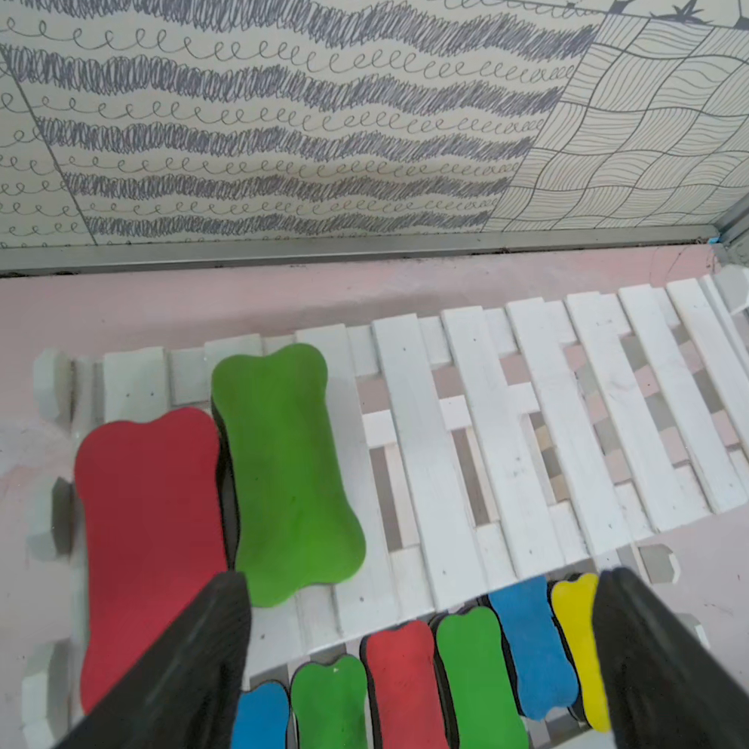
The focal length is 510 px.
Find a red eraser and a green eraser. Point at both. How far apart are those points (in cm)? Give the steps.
Red eraser: at (145, 538), depth: about 13.5 cm
Green eraser: at (283, 466), depth: about 15.2 cm
Difference across the image: about 3.5 cm
Depth difference = 15.2 - 13.5 = 1.7 cm
Distance = sqrt(difference across the image^2 + depth difference^2) = sqrt(3.5^2 + 1.7^2) = 3.9 cm
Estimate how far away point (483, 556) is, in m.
0.180
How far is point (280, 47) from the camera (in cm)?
35.6
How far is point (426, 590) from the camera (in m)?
0.171
